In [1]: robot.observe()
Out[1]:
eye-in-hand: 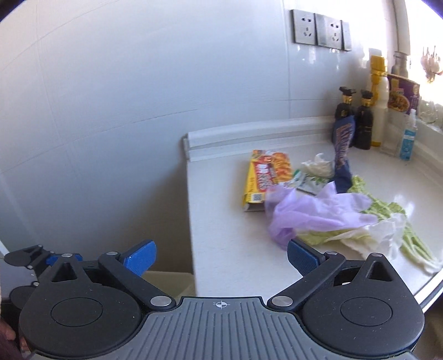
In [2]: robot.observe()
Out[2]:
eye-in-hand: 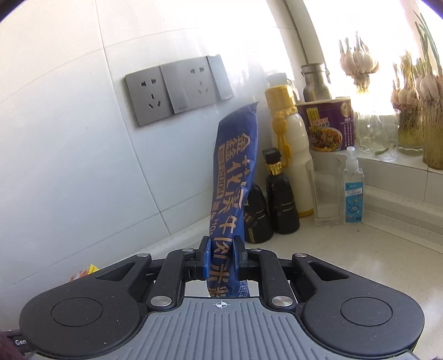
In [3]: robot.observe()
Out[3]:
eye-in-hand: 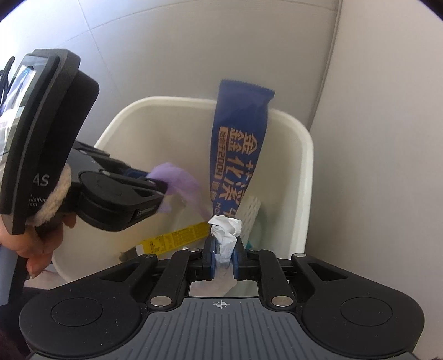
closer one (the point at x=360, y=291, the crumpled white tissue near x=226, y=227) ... the point at x=360, y=291
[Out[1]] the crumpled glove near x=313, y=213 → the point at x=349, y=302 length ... 17.5 cm
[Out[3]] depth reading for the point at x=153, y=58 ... 24.3 cm
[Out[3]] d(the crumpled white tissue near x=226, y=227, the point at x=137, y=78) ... 28.3 cm
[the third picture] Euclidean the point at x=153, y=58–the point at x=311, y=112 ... 26.4 cm
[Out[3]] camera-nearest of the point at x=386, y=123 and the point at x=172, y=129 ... the point at x=386, y=123
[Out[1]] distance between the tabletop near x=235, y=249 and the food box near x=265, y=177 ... 13.1 cm
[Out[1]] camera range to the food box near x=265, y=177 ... 31.4 cm
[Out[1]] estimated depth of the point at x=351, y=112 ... 40.6 cm
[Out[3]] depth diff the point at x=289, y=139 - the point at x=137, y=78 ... -9.3 cm
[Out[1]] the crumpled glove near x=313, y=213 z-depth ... 21.5 cm
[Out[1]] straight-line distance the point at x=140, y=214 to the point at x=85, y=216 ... 16.6 cm
